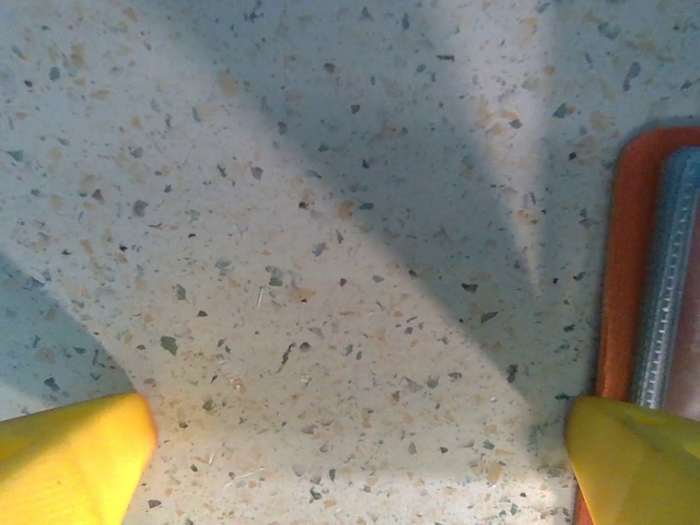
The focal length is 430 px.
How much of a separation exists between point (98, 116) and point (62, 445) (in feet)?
0.19

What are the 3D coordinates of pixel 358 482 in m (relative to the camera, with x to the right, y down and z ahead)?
(0.002, 0.051, 0.097)

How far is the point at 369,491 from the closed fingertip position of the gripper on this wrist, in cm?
1.9

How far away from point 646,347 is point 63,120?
0.405 feet

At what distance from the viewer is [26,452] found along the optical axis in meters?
0.07

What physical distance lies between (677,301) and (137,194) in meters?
0.11

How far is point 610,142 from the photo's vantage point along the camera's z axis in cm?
8.1

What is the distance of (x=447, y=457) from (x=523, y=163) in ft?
0.21

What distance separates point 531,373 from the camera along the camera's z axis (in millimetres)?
91

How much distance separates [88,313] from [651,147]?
117 millimetres

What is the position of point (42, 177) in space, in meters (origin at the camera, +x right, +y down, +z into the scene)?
(-0.060, -0.016, 0.082)

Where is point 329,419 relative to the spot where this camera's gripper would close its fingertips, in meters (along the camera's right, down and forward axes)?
(-0.006, 0.000, 0.000)

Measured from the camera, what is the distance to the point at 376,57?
0.08m

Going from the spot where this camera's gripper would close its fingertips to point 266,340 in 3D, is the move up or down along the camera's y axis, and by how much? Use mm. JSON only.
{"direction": "up", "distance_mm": 18}

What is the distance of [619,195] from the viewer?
82mm

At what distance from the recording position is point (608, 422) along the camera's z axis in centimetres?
7.9

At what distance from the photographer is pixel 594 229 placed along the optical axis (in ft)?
0.28

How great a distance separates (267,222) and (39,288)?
1.94 inches

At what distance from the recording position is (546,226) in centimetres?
8.4

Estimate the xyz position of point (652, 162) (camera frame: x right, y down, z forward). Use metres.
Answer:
(0.058, -0.019, 0.081)

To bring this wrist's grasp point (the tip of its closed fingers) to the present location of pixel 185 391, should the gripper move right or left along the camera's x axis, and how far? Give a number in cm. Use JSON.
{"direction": "left", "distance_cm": 3.7}

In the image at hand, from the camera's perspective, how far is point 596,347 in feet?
0.29
